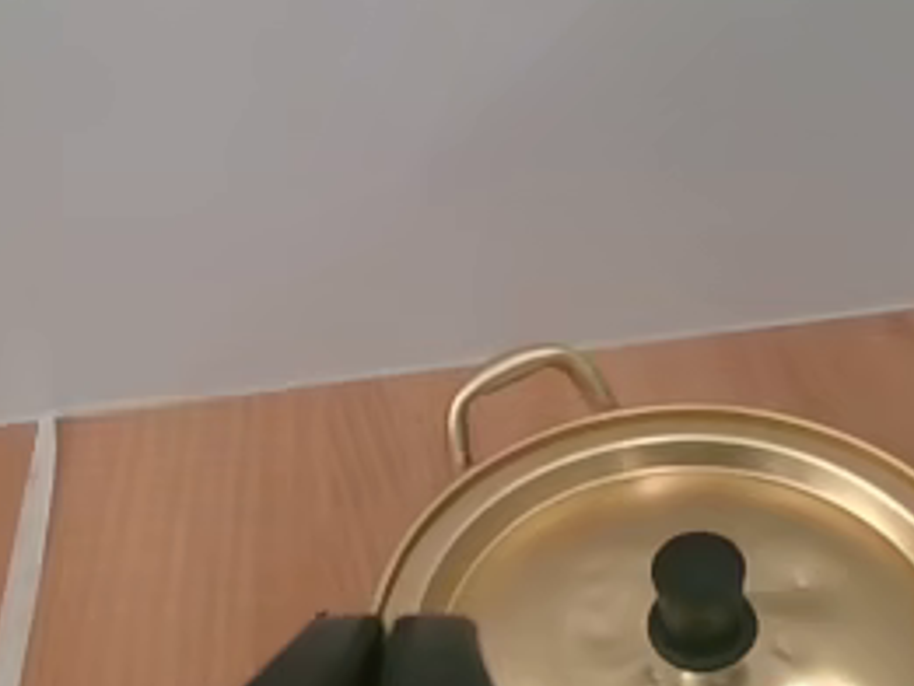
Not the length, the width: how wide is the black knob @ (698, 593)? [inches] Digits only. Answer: 0.9
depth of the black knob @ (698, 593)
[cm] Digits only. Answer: 32.5
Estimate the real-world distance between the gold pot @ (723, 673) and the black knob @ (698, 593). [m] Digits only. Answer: 0.024
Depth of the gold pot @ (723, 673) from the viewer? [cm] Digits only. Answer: 33.3
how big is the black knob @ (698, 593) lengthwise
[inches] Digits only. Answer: 1.4
